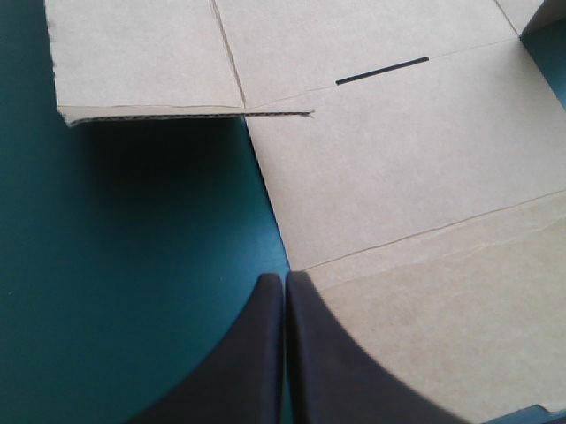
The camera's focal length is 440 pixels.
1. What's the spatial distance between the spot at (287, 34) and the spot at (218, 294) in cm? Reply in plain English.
The straight-line distance between the spot at (287, 34) and the spot at (218, 294) is 16.7 centimeters.
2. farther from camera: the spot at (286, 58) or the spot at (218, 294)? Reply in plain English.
Looking at the spot at (286, 58) and the spot at (218, 294), the one further back is the spot at (286, 58).
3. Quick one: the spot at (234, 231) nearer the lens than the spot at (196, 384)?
no
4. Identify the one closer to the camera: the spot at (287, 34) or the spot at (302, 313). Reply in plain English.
The nearer to the camera, of the spot at (287, 34) and the spot at (302, 313), is the spot at (302, 313).
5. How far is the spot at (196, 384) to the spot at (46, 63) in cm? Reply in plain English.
The estimated distance from the spot at (46, 63) to the spot at (196, 384) is 27.1 centimeters.
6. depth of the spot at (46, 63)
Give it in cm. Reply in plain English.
Measured from the camera, the spot at (46, 63) is 27.7 centimeters away.
